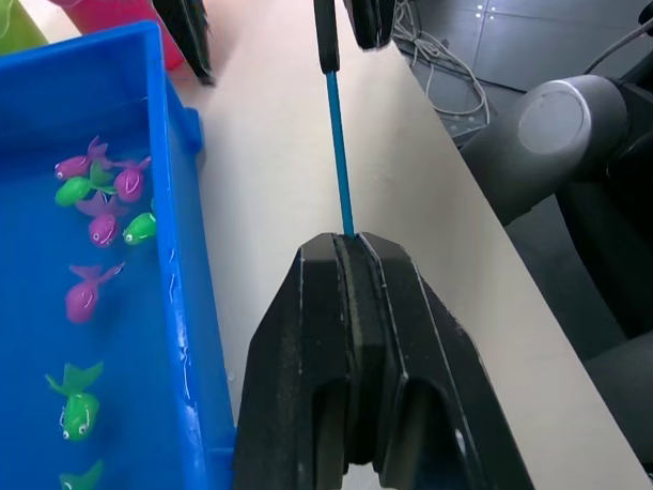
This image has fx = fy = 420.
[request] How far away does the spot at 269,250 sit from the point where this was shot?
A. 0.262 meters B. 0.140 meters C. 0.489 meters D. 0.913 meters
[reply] A
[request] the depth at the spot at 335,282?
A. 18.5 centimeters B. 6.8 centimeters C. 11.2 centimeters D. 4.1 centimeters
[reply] B
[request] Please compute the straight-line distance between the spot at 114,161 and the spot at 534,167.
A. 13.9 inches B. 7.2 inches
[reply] A
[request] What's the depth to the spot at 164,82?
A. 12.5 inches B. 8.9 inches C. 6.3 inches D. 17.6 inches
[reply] B
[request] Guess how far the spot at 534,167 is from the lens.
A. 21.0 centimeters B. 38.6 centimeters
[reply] B
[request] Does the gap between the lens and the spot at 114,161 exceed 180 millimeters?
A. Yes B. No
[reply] A
